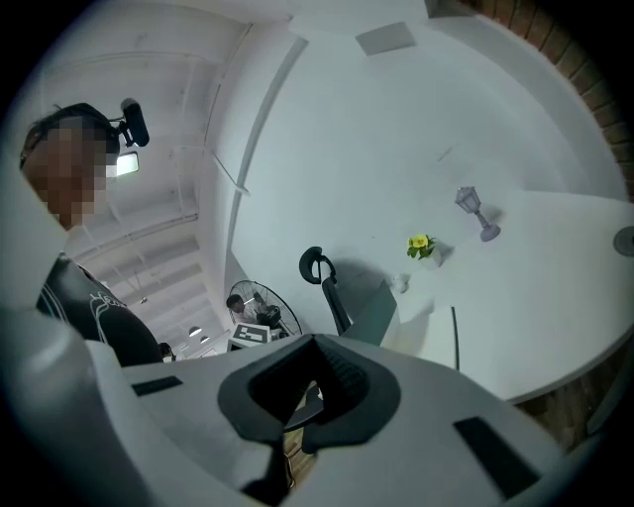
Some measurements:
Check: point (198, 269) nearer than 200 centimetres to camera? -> no
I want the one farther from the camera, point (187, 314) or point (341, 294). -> point (187, 314)
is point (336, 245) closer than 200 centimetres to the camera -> yes
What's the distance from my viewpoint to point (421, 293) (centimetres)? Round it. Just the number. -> 44
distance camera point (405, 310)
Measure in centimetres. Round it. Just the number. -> 43
